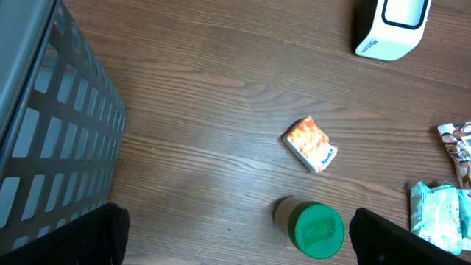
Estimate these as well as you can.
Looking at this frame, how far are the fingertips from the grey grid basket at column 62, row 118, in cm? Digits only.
13.5
